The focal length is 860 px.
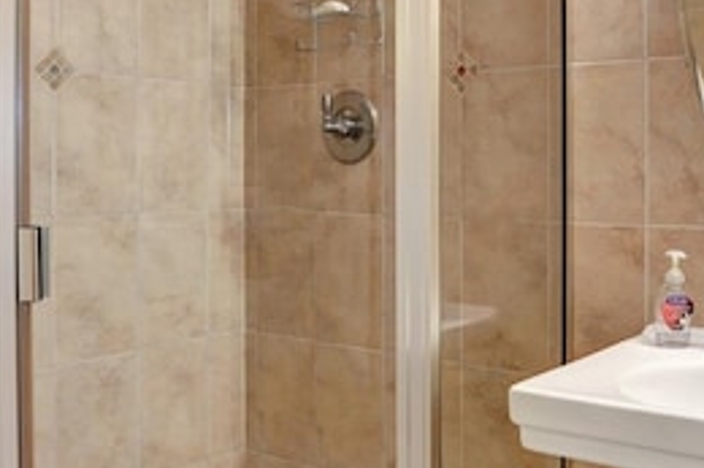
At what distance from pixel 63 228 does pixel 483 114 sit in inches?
27.8

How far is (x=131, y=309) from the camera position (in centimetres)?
146

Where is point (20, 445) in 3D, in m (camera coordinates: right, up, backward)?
(-0.49, -0.31, -1.40)

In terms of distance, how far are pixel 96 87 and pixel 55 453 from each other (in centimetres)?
57

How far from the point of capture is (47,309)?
1.40 metres

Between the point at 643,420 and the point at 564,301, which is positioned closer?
the point at 643,420

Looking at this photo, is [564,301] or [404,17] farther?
[564,301]

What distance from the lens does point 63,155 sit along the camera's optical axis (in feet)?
4.54

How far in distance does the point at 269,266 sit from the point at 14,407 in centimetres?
42

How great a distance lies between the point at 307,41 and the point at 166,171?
1.01 feet

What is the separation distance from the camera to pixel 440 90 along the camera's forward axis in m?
1.38

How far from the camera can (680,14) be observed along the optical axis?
59.5 inches

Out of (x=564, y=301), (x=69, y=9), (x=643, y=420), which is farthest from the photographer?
(x=564, y=301)

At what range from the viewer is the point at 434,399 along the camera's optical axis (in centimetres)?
140

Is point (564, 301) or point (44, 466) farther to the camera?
point (564, 301)

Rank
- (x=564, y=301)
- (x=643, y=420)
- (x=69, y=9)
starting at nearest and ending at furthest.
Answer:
(x=643, y=420)
(x=69, y=9)
(x=564, y=301)

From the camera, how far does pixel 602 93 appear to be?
64.6 inches

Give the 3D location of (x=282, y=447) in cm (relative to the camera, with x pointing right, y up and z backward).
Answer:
(-11, -34, -147)

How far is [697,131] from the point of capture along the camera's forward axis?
1.52 metres

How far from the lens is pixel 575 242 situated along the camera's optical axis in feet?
5.60

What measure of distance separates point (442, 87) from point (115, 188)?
0.54 m

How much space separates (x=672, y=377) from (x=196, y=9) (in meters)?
0.97

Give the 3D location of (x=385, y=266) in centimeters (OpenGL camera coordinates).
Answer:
(6, -5, -139)
